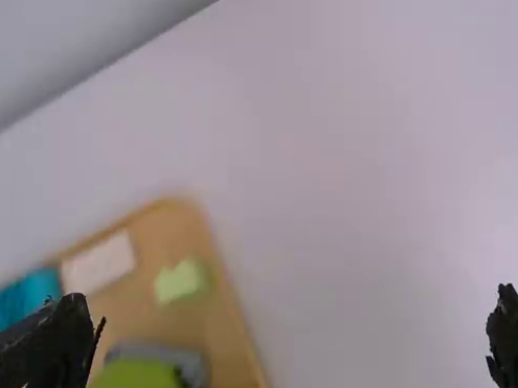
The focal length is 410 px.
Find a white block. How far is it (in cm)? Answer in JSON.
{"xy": [99, 266], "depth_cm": 33.8}
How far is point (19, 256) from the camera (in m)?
0.38
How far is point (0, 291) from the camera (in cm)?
35.4
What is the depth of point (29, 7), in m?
0.33
